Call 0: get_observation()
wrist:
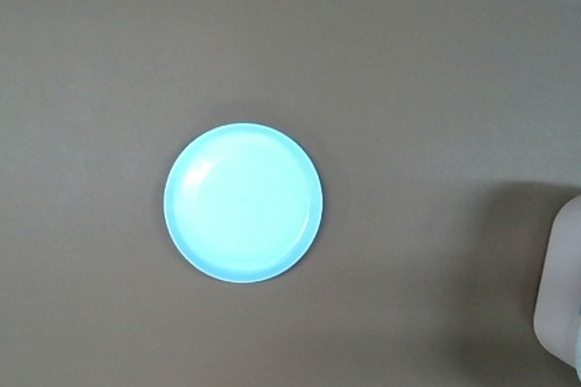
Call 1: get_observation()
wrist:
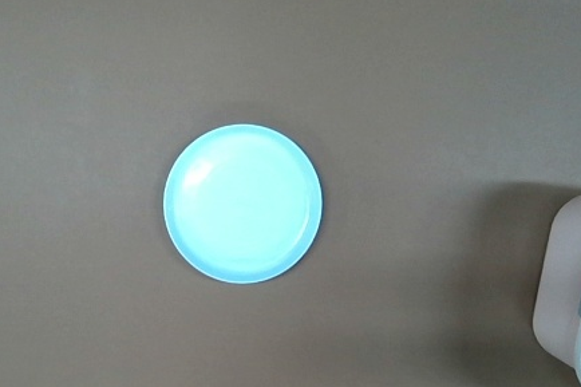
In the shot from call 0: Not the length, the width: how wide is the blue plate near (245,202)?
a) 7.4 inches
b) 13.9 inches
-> a
